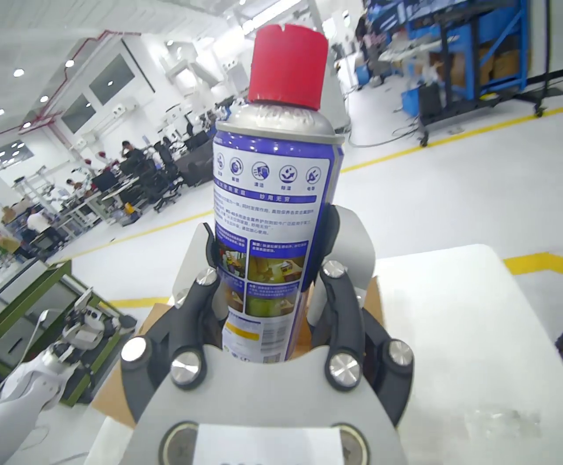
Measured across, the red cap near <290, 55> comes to 30 mm.
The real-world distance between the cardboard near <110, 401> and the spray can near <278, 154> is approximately 549 mm.
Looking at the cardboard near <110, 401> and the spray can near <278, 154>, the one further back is the cardboard.
